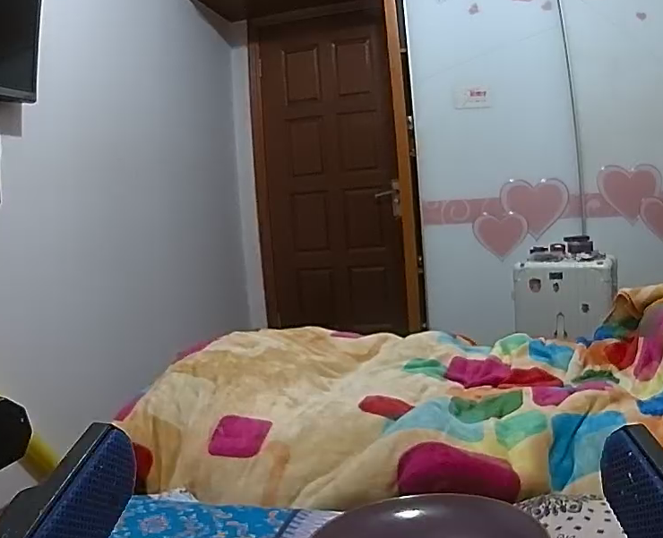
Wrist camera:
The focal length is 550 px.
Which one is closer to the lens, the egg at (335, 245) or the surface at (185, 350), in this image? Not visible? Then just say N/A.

N/A

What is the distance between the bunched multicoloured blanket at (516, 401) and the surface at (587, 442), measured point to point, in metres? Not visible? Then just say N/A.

0.17

